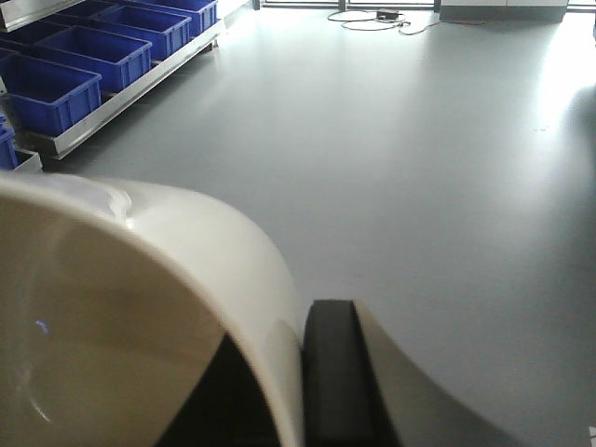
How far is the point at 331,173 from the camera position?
1992 mm

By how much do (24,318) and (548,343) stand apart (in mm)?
1349

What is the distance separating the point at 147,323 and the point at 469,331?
1.274m

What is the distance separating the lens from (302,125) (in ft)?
7.836

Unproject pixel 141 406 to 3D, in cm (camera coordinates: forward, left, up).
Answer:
(16.6, 5.5, -7.1)

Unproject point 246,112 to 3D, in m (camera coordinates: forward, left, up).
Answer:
(2.580, 0.278, 0.539)

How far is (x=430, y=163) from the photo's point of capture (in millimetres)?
1997

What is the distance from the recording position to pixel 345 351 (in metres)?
0.100

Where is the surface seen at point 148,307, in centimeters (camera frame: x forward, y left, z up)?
(16.0, 5.1, -3.5)

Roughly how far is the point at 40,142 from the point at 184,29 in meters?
1.247

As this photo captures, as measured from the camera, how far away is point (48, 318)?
0.525ft

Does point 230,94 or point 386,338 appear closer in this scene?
point 386,338

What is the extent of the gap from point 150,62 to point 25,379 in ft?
8.588

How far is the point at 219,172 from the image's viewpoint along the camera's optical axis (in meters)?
2.071

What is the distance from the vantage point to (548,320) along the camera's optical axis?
1284mm

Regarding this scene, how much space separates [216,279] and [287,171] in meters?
1.950

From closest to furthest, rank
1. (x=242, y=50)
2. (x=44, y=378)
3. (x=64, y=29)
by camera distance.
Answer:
(x=44, y=378) < (x=64, y=29) < (x=242, y=50)

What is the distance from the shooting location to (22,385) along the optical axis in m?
0.162

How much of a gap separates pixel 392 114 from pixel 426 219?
2.963ft

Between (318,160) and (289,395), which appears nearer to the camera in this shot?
(289,395)

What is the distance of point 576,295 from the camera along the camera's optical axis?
1.346 meters

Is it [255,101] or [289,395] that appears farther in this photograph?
[255,101]

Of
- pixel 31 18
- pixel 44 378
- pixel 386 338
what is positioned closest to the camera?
pixel 386 338
